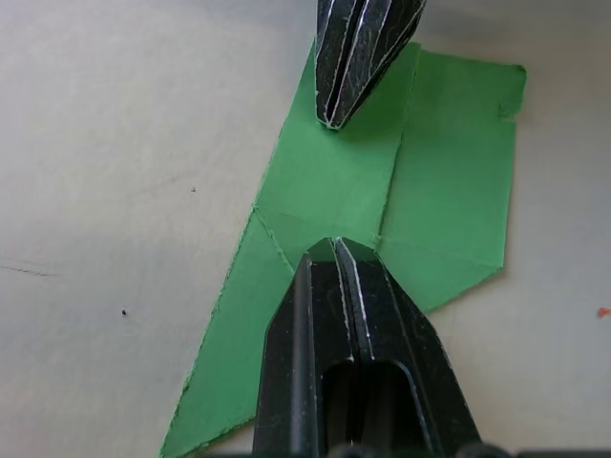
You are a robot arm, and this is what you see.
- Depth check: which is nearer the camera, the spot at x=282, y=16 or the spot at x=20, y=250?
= spot at x=20, y=250
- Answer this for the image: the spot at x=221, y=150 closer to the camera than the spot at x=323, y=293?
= nope
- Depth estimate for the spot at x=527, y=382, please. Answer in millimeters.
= 92
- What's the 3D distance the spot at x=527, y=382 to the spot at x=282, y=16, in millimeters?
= 139
